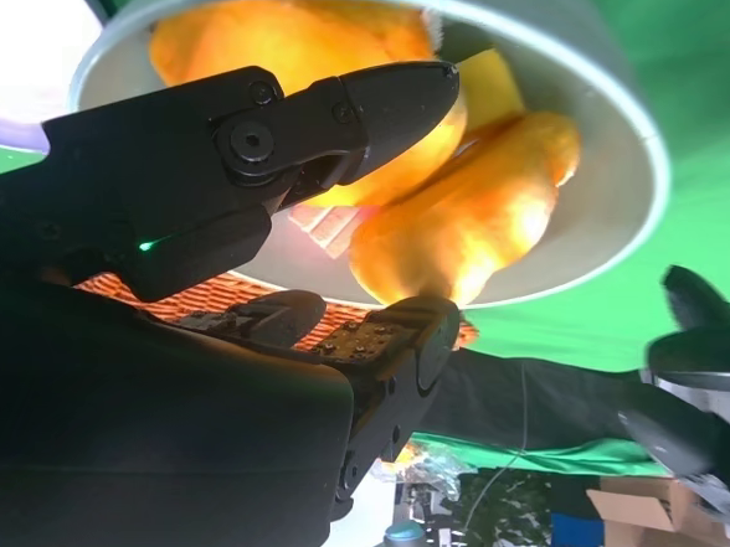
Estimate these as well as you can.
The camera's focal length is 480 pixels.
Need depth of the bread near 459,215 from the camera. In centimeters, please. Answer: ~16.4 cm.
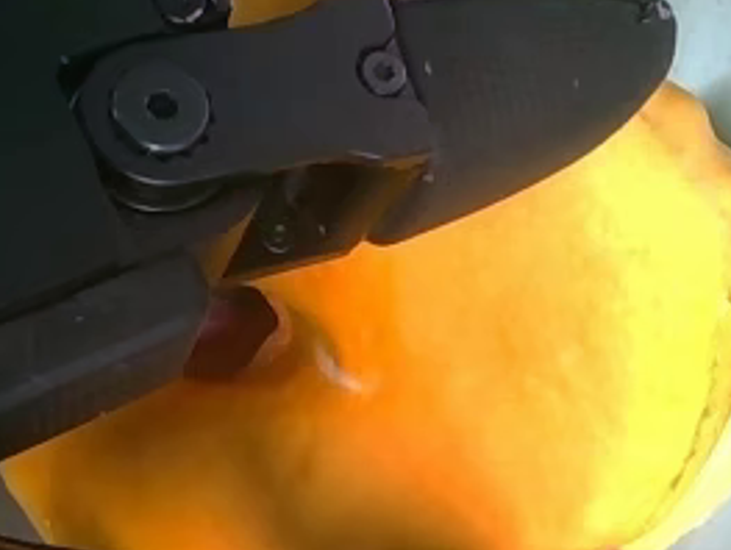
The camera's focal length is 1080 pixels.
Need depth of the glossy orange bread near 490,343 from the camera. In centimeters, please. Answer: ~13.5 cm.
